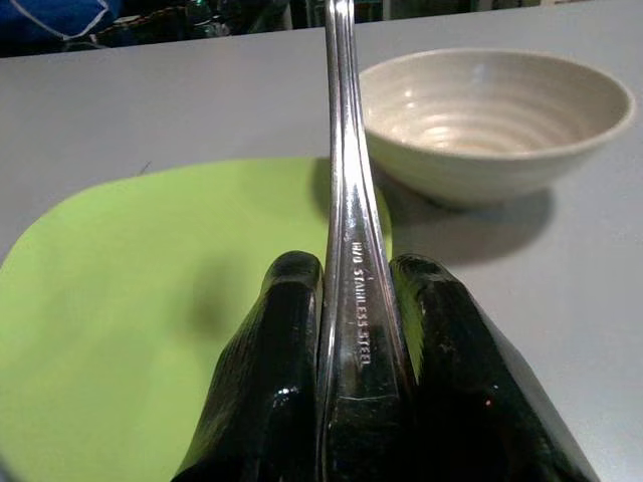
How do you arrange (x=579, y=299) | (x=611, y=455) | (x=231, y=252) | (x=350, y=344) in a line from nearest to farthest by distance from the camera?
(x=350, y=344) → (x=611, y=455) → (x=579, y=299) → (x=231, y=252)

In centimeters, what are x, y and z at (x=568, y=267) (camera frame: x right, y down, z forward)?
(11.7, 1.5, 19.6)

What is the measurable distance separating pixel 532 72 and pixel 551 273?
147mm

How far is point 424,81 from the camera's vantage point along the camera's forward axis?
0.291m

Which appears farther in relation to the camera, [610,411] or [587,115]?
[587,115]

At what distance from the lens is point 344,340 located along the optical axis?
7.9 centimetres

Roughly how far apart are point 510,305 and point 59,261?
24.0 cm

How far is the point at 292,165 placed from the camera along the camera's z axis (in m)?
0.282

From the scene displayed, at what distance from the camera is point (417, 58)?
0.285 metres

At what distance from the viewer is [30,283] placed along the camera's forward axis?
0.718 feet

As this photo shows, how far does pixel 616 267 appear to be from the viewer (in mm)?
192

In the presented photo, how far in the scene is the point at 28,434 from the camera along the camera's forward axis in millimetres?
154

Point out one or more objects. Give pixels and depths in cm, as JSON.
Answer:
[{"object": "stainless steel fork", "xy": [347, 191], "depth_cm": 10.2}]

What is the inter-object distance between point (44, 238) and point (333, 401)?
245mm

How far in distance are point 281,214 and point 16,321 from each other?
145mm

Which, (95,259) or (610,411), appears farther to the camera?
(95,259)

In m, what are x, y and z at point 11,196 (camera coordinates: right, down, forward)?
(-0.236, -0.031, 0.309)

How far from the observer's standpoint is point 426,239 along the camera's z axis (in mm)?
221
